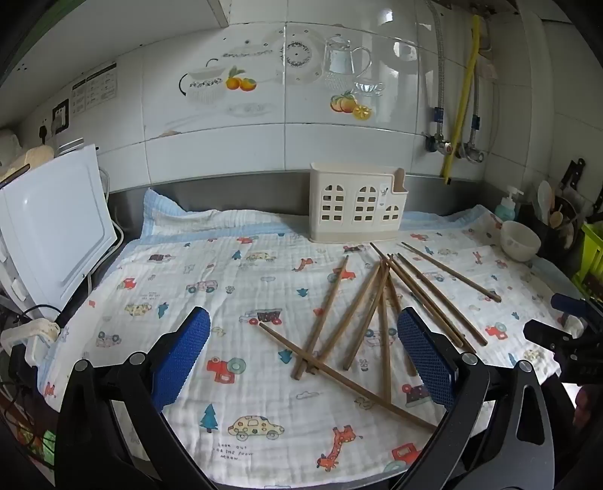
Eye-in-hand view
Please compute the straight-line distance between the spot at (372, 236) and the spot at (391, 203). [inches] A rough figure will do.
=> About 3 in.
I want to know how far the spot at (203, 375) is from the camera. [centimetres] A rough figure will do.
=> About 21 cm.
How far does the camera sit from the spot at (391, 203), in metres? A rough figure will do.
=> About 0.43 m.
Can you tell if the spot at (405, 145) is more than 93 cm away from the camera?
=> No.
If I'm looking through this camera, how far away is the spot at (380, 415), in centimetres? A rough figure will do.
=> About 17 cm.
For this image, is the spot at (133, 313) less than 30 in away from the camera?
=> Yes.
